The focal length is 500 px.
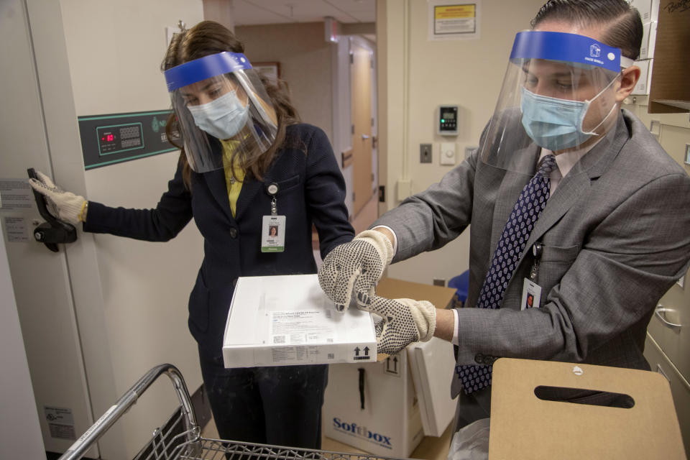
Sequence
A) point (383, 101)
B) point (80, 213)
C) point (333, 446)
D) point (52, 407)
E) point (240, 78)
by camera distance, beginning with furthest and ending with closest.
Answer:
point (383, 101) > point (333, 446) > point (52, 407) > point (80, 213) > point (240, 78)

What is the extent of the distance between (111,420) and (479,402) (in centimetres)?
76

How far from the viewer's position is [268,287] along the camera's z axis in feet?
3.63

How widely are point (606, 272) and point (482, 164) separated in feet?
1.27

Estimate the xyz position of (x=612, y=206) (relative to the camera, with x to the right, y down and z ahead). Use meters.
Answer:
(0.47, -0.04, 0.88)

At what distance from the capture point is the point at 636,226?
0.86 metres

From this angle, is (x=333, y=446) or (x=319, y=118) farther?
(x=319, y=118)

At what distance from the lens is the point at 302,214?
142cm

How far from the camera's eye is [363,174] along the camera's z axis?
281 inches

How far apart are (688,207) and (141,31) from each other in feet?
6.04

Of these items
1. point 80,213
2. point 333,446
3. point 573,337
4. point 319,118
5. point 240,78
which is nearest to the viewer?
point 573,337

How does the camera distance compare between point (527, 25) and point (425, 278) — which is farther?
point (425, 278)

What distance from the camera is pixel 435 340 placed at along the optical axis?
2.04 meters

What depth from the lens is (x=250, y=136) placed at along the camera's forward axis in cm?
137

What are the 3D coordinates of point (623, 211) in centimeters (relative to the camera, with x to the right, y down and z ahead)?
(48, -3, 87)

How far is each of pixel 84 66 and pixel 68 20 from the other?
0.14 metres

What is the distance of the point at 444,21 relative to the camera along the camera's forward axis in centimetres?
270

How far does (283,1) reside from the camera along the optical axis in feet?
14.0

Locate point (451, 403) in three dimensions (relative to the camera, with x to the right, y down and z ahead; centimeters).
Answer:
(47, 77, 225)

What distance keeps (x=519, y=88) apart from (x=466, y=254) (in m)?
2.09

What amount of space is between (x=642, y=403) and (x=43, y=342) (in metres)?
1.91

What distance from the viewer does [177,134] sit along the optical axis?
1614mm

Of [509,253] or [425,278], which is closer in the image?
[509,253]
